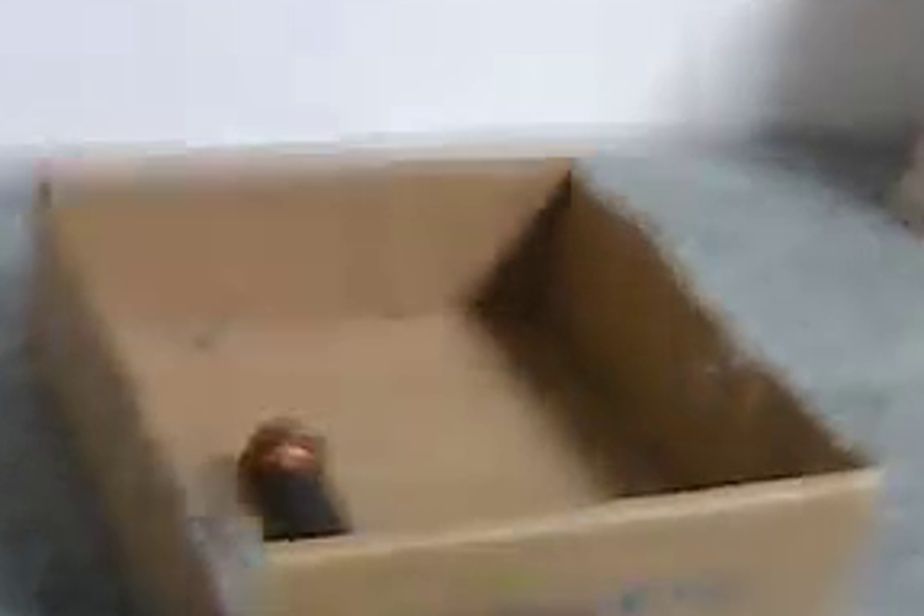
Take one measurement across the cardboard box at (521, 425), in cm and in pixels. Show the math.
True size ~ 16.2 cm
Edge pixels: (81, 449), (805, 410)
Apparent size = sqrt((805 - 81)**2 + (449 - 410)**2) = 725 px
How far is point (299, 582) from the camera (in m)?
0.260
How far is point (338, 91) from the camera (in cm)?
52.6
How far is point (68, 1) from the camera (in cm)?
46.3
